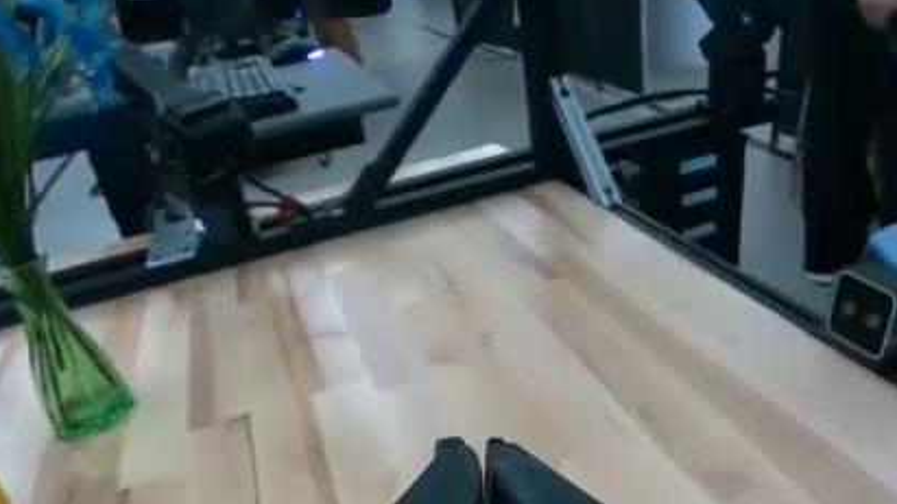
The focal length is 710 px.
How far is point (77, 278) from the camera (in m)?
0.743
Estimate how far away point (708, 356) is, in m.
0.457
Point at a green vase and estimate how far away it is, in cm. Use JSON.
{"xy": [86, 393], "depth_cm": 50.0}
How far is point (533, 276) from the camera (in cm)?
59.4
